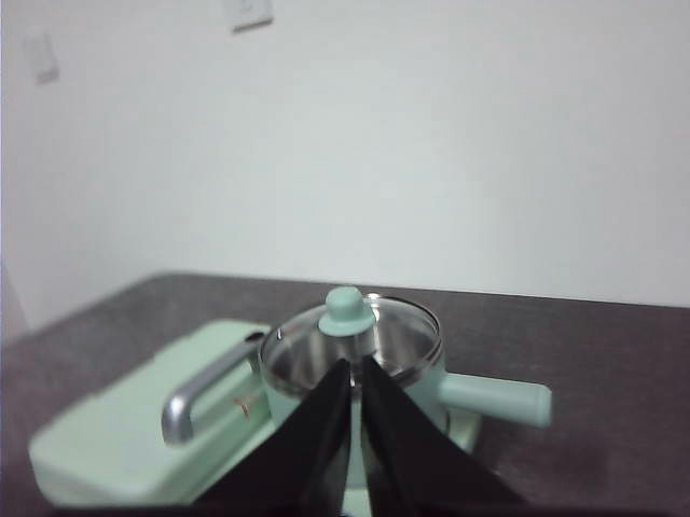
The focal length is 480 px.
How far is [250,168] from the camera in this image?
91.6cm

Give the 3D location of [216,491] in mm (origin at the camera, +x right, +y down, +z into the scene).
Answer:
(-20, 33, 70)

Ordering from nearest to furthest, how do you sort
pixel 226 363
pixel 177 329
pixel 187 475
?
pixel 187 475, pixel 226 363, pixel 177 329

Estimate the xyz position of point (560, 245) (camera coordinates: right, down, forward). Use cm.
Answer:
(31.2, -1.8, 73.8)

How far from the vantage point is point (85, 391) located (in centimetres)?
67.5

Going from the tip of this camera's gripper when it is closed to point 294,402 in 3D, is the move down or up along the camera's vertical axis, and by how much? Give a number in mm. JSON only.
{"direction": "down", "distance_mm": 80}

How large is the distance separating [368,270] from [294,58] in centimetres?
38.6

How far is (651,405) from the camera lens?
0.503m

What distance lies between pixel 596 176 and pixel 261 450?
714 millimetres

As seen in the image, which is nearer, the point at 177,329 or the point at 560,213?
the point at 560,213

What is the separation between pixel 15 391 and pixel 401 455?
0.805m

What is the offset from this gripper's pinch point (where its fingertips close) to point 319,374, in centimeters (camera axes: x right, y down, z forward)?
(-3.2, 7.8, 32.4)

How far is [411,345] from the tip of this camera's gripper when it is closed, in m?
0.332

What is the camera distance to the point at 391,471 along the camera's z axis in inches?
3.06

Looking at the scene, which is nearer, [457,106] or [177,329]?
[457,106]

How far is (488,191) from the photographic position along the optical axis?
754 mm

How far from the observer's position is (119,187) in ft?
3.535

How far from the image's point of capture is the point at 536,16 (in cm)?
64.1

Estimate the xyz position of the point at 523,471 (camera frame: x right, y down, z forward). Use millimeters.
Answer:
(154, 195, 444)

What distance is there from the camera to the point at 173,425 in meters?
0.394

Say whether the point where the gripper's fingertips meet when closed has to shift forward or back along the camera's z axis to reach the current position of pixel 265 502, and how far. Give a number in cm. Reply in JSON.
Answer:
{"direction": "back", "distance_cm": 5.7}

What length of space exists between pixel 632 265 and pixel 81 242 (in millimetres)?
1198

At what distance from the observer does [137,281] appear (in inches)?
42.79

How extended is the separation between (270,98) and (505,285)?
513mm

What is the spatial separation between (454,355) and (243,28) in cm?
63.6

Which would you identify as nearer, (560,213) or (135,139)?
(560,213)

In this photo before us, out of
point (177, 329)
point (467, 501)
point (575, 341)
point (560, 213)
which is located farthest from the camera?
point (177, 329)
